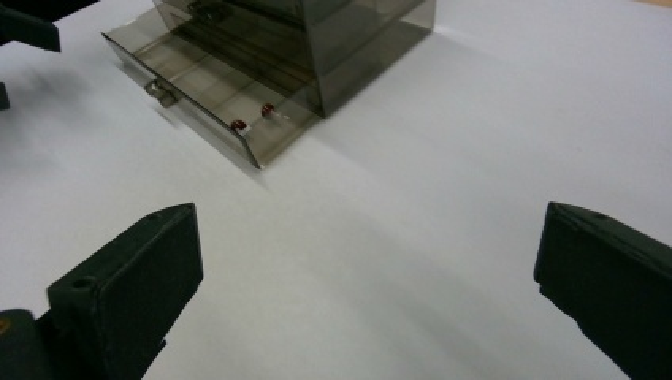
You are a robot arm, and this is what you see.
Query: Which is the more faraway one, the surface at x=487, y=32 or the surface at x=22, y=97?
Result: That's the surface at x=22, y=97.
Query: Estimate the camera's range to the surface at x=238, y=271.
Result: Maybe 18.7 cm.
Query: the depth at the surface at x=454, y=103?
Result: 24.0 cm from the camera.
